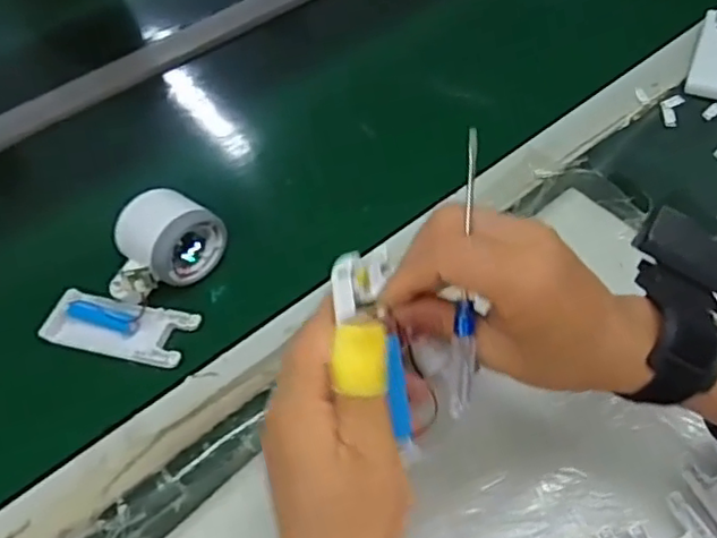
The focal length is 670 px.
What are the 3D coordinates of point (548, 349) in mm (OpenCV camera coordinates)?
(84, 35, 286)

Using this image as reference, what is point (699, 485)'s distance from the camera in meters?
0.382

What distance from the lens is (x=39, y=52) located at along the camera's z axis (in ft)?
2.680

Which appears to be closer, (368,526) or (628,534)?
(368,526)

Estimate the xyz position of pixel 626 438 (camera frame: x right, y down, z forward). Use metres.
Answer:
(0.171, 0.108, 0.408)

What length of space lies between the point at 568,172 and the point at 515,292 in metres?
0.293

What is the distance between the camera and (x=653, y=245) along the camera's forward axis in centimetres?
31.0

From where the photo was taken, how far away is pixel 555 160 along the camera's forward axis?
0.541m

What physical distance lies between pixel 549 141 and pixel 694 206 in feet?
0.438

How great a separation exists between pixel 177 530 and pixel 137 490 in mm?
39

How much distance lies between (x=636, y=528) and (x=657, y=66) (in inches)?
16.03

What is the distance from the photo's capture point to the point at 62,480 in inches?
18.47

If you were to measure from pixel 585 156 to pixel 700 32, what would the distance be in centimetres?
19.1

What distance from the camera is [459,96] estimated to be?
78.5 cm

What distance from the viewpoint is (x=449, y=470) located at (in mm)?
419

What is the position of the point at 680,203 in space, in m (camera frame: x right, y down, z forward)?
(0.264, -0.053, 0.508)

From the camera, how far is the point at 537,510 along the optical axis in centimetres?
40.0

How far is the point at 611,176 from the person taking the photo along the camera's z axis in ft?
1.733

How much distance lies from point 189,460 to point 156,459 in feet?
0.067
